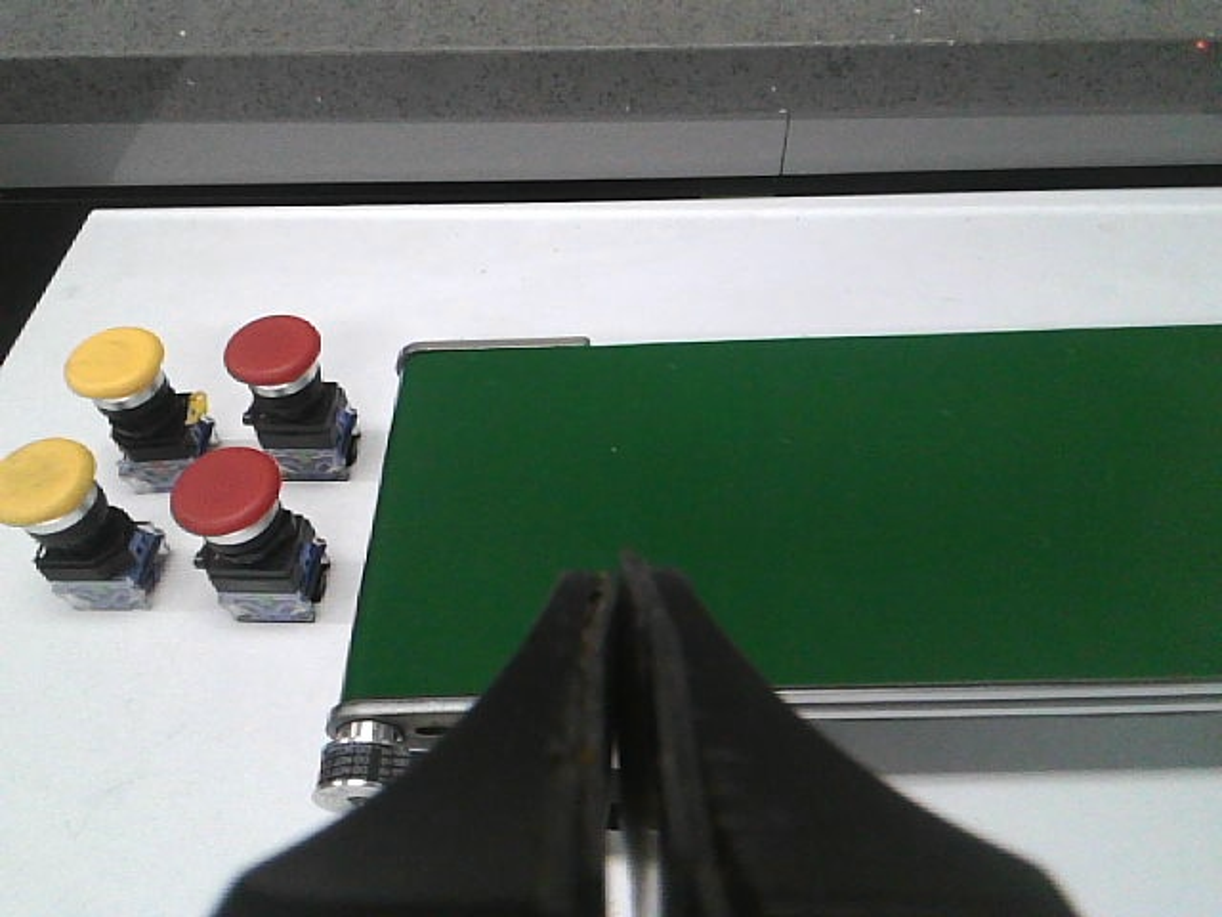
What would you say the width of the red button cap at (273, 352) is, in meters? Digits only.
0.037
